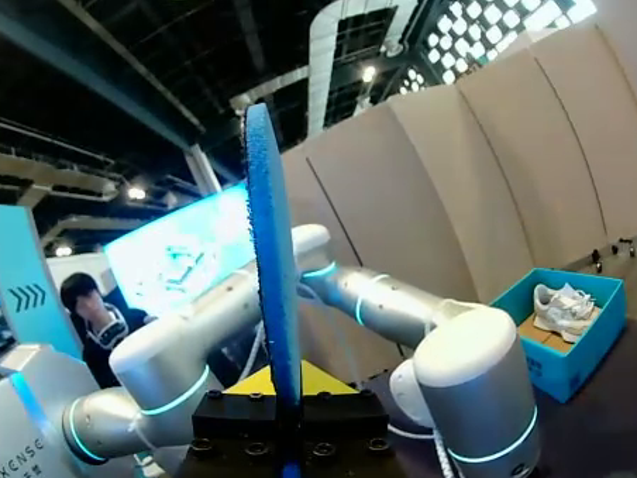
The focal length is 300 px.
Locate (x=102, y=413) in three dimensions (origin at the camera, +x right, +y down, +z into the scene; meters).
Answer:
(-0.310, 0.254, 0.289)

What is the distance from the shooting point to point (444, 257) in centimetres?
188.4

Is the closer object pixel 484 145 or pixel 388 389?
pixel 388 389

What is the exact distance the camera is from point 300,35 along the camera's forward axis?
4379 millimetres

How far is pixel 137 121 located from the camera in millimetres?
4092

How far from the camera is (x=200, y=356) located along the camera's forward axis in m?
0.36

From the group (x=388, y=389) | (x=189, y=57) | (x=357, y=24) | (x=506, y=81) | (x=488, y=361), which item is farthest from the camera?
(x=357, y=24)

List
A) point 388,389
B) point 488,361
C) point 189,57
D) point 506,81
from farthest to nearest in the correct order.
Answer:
point 189,57
point 506,81
point 388,389
point 488,361

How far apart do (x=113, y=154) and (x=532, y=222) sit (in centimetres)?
623.9

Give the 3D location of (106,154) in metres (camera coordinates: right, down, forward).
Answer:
(-3.813, -1.618, 4.250)

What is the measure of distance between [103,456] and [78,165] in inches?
226.21

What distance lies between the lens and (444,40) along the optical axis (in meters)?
4.18

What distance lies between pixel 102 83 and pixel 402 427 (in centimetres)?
474.5

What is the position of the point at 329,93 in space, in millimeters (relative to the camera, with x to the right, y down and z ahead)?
(266, -2995, 5615)

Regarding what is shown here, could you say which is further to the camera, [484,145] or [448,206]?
[484,145]

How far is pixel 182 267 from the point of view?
66.82 inches

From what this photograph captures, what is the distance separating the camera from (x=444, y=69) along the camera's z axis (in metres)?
4.49

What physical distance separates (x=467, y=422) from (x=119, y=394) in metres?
0.44

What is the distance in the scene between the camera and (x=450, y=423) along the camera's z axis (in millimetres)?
189

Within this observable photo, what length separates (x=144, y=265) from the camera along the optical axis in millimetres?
1581

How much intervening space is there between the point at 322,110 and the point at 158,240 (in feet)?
16.46

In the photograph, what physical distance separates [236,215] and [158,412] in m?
1.67
